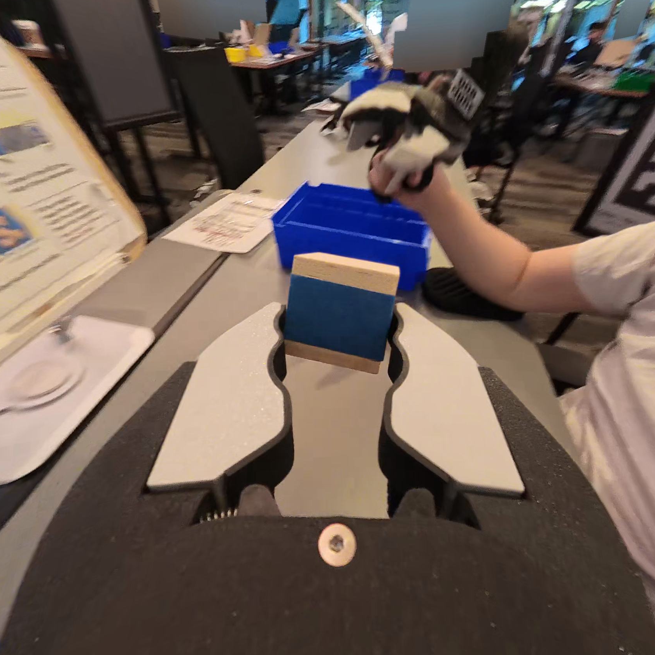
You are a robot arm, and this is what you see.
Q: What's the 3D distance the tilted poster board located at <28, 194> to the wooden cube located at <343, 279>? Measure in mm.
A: I'd say 372 mm.
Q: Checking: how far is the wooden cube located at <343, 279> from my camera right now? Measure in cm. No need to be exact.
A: Looks like 11 cm.
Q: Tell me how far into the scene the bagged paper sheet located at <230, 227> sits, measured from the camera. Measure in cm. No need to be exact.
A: 74 cm from the camera.
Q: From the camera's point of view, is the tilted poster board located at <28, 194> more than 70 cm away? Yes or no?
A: No
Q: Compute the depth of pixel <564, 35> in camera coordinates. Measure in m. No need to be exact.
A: It's about 1.39 m away.
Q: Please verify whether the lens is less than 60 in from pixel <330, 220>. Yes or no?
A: Yes
